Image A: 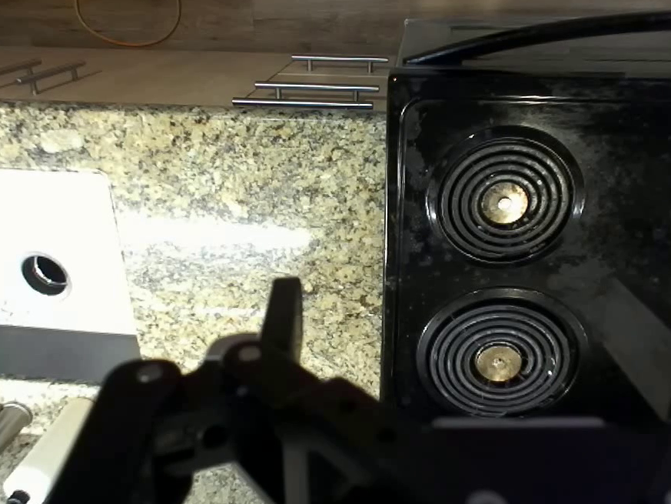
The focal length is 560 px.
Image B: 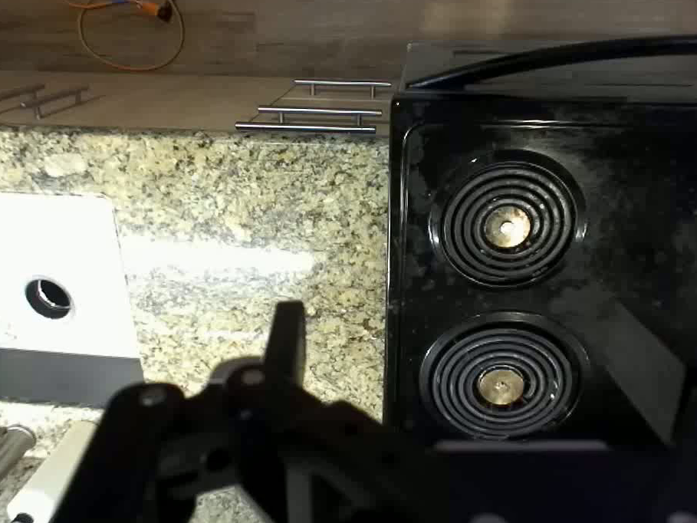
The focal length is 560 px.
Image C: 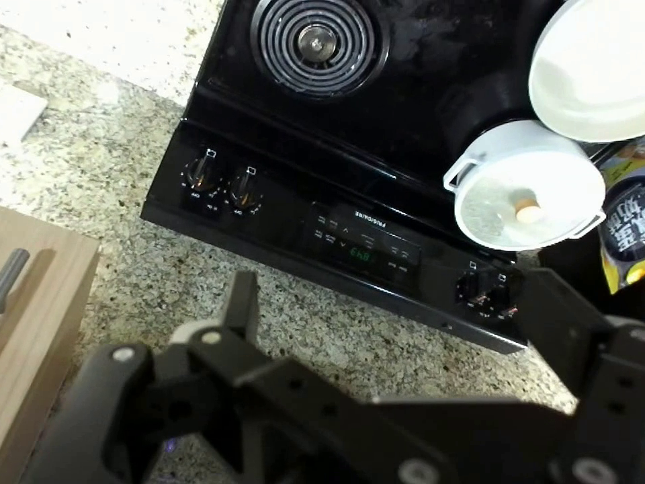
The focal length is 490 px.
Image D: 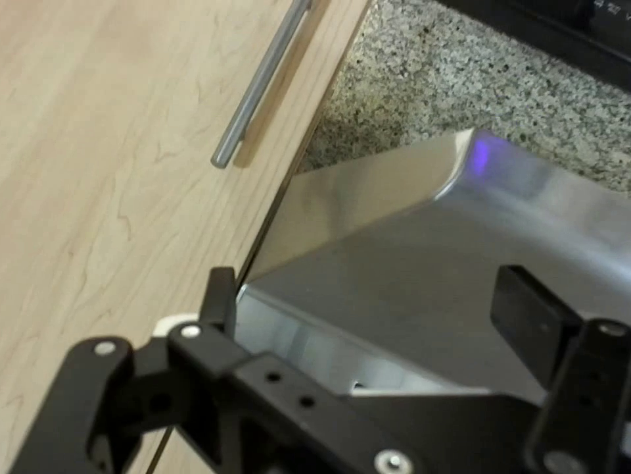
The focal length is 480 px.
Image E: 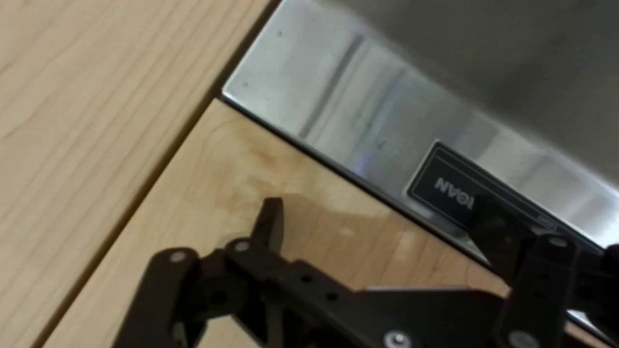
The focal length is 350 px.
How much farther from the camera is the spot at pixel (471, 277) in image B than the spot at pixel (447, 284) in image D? 469 millimetres.
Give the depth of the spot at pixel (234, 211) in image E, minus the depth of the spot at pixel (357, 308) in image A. -682 millimetres.
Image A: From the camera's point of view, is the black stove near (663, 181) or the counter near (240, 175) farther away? The counter.
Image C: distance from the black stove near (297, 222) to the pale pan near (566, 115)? Roughly 497 millimetres.
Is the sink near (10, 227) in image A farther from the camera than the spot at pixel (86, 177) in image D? Yes.
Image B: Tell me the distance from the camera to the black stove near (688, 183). Roughly 653 millimetres.
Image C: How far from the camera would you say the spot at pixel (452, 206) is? Roughly 1076 millimetres.
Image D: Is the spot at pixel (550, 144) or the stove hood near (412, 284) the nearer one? The stove hood near (412, 284).
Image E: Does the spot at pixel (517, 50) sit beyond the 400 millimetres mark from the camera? No.
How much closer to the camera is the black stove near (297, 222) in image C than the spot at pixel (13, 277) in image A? 172 millimetres.
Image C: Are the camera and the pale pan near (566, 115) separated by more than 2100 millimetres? No.
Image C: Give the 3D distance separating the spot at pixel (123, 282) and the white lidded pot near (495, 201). Roughly 675 millimetres.
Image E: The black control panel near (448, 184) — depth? Roughly 170 millimetres.
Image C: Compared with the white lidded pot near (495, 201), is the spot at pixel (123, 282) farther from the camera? No.
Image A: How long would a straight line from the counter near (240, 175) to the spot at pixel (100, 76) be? Roughly 358 millimetres.
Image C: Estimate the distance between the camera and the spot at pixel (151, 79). Roughly 971 millimetres.
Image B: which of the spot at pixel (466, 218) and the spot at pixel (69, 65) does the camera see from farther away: The spot at pixel (69, 65).
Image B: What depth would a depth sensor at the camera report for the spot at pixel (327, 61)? Roughly 1513 millimetres.
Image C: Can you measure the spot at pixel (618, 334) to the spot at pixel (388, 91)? Roughly 843 millimetres.
